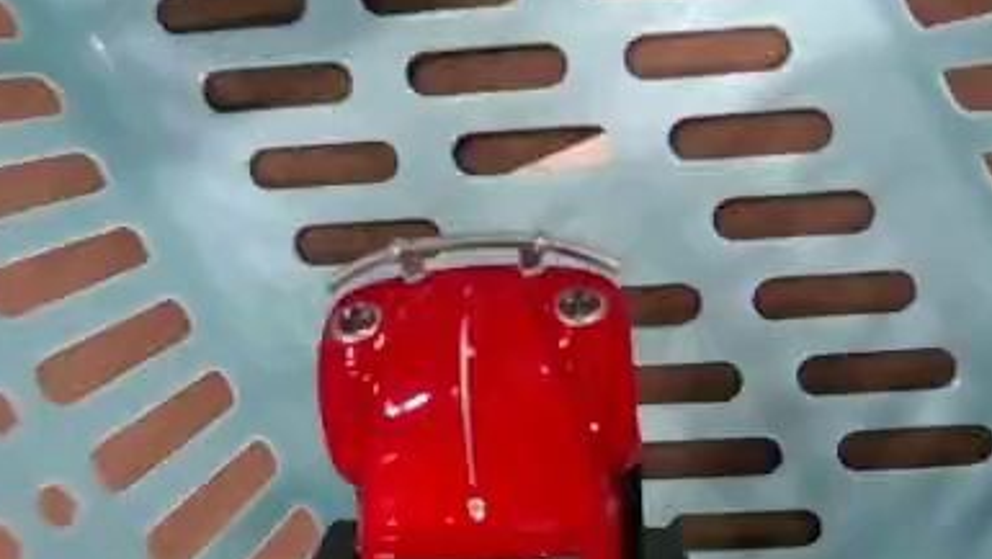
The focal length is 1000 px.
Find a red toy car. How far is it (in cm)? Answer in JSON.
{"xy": [475, 385], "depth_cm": 13.0}
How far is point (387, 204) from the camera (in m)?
0.246
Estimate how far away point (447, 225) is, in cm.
24.6
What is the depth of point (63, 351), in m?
0.192
